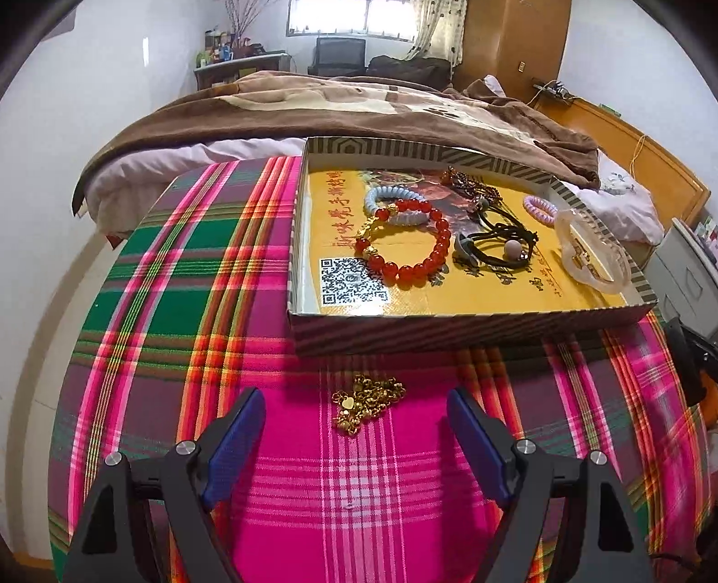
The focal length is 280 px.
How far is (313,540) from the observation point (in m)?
0.076

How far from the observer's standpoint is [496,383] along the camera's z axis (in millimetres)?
132

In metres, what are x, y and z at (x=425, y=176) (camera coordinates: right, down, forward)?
(0.071, -0.126, 0.282)

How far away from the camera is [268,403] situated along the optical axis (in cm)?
11.6

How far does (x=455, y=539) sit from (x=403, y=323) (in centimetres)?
10.0

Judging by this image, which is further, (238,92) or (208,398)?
(238,92)

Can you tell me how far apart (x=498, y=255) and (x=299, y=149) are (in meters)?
0.410

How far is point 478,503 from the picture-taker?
0.089m

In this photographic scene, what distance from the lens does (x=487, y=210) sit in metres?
0.246

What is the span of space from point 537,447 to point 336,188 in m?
0.242

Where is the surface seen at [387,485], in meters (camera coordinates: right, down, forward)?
(0.012, 0.080, 0.096)

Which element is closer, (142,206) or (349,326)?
(349,326)

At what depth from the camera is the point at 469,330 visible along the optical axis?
127 millimetres

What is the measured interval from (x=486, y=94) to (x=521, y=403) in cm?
203.1

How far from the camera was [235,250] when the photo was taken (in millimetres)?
184

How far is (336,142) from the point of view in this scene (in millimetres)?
263

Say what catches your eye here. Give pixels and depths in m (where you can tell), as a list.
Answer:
- brown blanket (361,109): 0.688 m
- purple coil tie (541,207)
- red bead bracelet (407,250)
- pale blue bracelet (392,195)
- striped tray (452,335): 0.129 m
- small gold chain (367,402)

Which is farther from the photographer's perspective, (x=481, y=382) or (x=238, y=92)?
(x=238, y=92)
